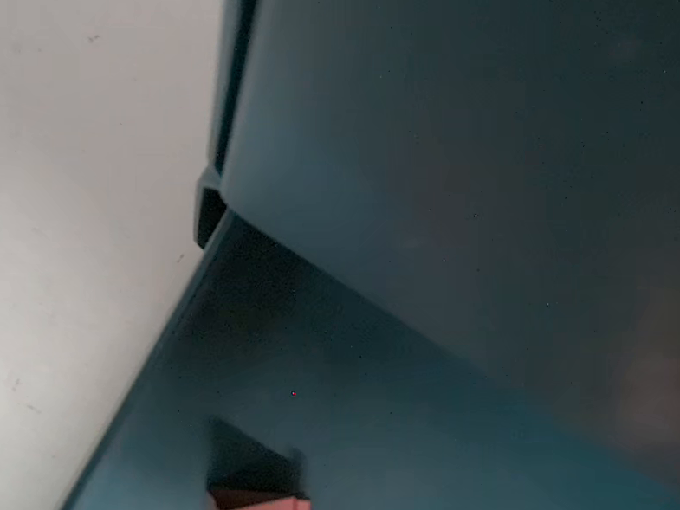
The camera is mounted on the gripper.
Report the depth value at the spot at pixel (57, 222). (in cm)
15.3 centimetres
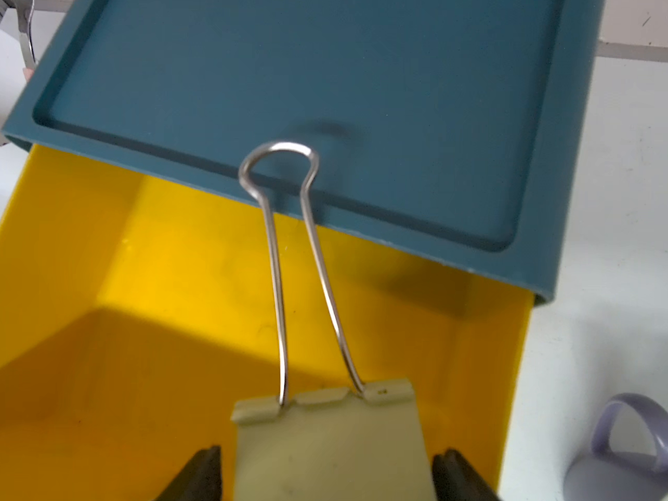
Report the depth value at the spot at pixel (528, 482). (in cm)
26.8 centimetres
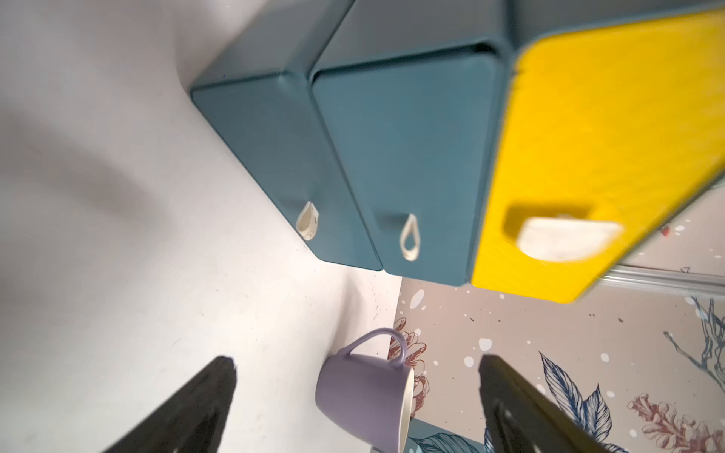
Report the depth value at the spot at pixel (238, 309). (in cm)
18.3 centimetres
